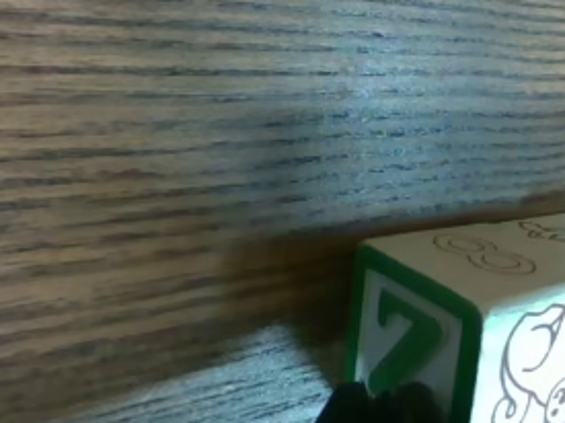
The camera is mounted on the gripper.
The depth of the spot at pixel [138, 290] is 95 mm.
Along the camera's viewing axis, the spot at pixel [350, 198] is 108 mm out.
The spot at pixel [120, 362] lies at roughly 97 mm from the camera.
Looking through the camera, the spot at pixel [50, 171] is about 86 mm away.
The spot at pixel [438, 40] is at a depth of 108 mm.
